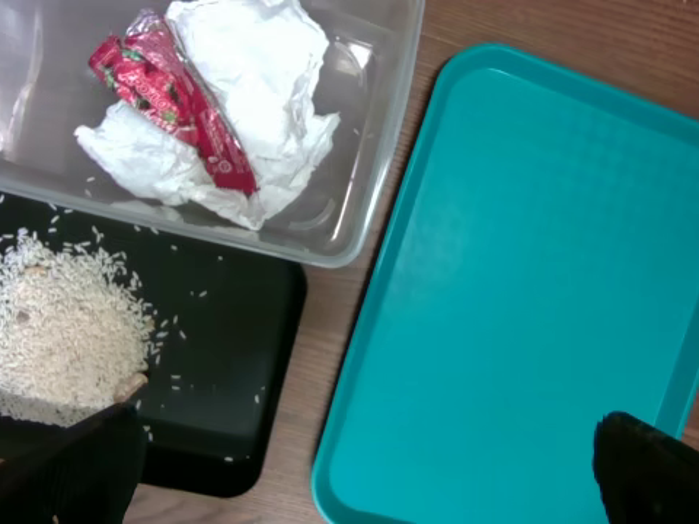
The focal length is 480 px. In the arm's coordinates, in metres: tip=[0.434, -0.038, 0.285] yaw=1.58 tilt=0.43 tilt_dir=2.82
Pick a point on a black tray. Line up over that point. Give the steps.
Black tray: pixel (210, 421)
Spot straight below the gripper: (318, 287)
Error right in the image ≈ -0.085 m
Error up in the image ≈ -0.106 m
Image right, in the arm's axes = (cos(yaw), sin(yaw)) = (cos(1.58), sin(1.58)) = (-0.009, 1.000)
Image up, in the arm's axes = (-sin(yaw), cos(yaw)) = (-1.000, -0.009)
Move = error right × image right + error up × image up = -0.085 × (-0.009, 1.000) + (-0.106) × (-1.000, -0.009) = (0.107, -0.084) m
Goal = tip + move = (0.434, -0.038) + (0.107, -0.084) = (0.541, -0.122) m
Distance to move = √(0.107² + (-0.084)²) = 0.136 m
Lined up to begin with (within 0.02 m)? 0.136 ≥ 0.02, so no
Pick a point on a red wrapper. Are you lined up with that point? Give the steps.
Red wrapper: pixel (134, 63)
Spot straight below the gripper: (318, 287)
Error right in the image ≈ -0.124 m
Error up in the image ≈ 0.155 m
Image right, in the arm's axes = (cos(yaw), sin(yaw)) = (cos(1.58), sin(1.58)) = (-0.009, 1.000)
Image up, in the arm's axes = (-sin(yaw), cos(yaw)) = (-1.000, -0.009)
Move = error right × image right + error up × image up = -0.124 × (-0.009, 1.000) + 0.155 × (-1.000, -0.009) = (-0.154, -0.125) m
Goal = tip + move = (0.434, -0.038) + (-0.154, -0.125) = (0.280, -0.163) m
Distance to move = √((-0.154)² + (-0.125)²) = 0.198 m
Lined up (within 0.02 m)? 0.198 ≥ 0.02, so no
